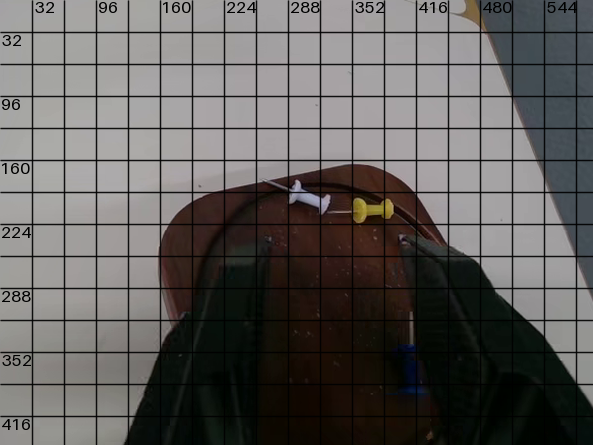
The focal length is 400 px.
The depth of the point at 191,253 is 115 mm.
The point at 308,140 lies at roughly 164 mm from the camera.
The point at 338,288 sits 127 mm from the camera.
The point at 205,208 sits 124 mm from the camera.
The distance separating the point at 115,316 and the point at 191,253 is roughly 26 mm.
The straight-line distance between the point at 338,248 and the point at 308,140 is 52 mm.
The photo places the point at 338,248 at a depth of 134 mm.
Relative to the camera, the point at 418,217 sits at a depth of 149 mm.
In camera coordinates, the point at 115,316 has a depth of 109 mm.
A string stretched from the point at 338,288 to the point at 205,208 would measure 49 mm.
